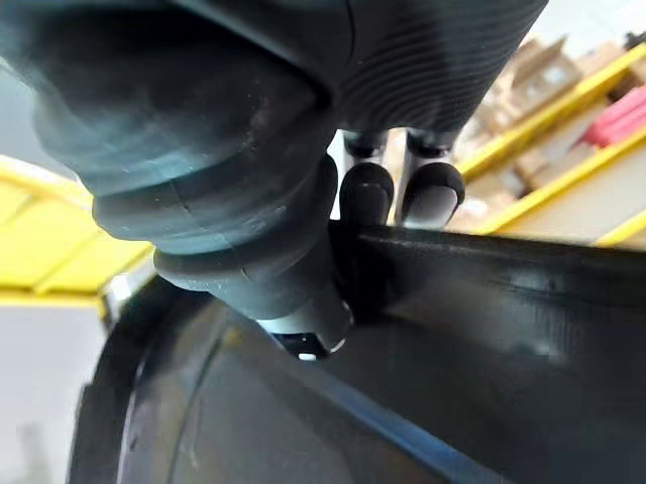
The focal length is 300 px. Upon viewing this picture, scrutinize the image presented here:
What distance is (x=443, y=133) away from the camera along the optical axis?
0.118m

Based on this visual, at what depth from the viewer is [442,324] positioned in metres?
0.096

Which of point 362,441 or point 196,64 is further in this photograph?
point 362,441

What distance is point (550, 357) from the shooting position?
82 mm

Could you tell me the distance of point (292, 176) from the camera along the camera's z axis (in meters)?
0.061

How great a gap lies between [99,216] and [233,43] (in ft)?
0.146

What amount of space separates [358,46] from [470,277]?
69 mm

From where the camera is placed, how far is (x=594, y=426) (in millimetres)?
74

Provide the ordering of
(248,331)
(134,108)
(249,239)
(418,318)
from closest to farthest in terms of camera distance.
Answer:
(134,108), (249,239), (418,318), (248,331)

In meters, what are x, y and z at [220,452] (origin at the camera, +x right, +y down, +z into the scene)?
(-0.043, 0.092, 0.140)

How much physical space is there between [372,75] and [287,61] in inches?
1.59

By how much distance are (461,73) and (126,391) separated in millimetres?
244

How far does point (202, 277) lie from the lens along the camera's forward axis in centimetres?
6.9

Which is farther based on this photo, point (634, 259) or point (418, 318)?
point (418, 318)

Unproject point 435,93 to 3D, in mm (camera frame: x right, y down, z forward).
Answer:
(37, -49, 93)

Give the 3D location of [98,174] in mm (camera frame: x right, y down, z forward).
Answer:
(-38, -14, 54)

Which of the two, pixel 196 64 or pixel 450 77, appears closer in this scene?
pixel 196 64

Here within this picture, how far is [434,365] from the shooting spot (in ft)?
0.314

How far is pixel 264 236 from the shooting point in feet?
0.217

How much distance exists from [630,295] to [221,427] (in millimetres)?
152

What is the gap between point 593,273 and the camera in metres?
0.077

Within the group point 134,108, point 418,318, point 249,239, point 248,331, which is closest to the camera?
point 134,108

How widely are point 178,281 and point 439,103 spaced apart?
95 millimetres
